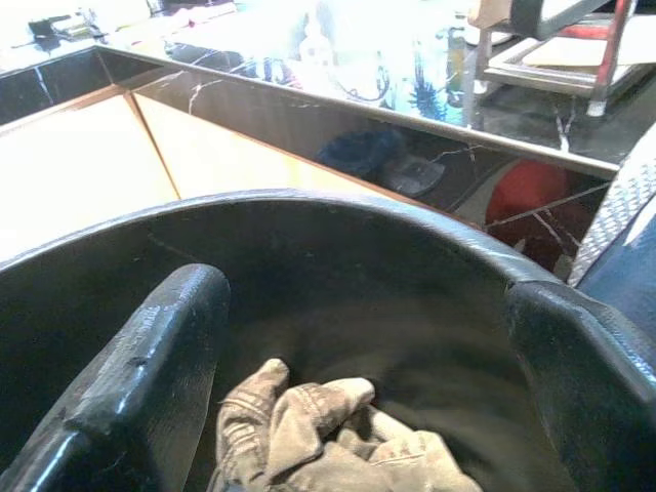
(1) Is it point (636,219) or point (359,468) that's closer to the camera? Return JSON.
Solution: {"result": "point (359,468)"}
(2) Is the separation between the tan crumpled cloth near (318,435) and the camera under 100 millimetres? Return JSON.
Solution: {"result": false}
(3) How much more remote from the camera is point (220,408) than point (501,282) in mm? Return JSON.
Solution: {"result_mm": 111}
